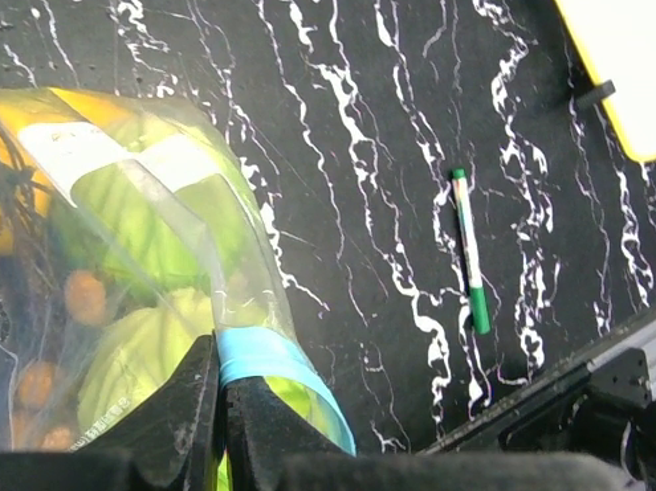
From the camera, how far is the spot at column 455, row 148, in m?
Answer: around 0.497 m
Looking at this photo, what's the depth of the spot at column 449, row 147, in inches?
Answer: around 19.4 in
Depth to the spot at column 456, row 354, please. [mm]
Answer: around 514 mm
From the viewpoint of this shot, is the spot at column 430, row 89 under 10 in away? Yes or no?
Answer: no
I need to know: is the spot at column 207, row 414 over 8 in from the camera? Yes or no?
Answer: no
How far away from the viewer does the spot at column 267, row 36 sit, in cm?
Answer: around 40.2 cm
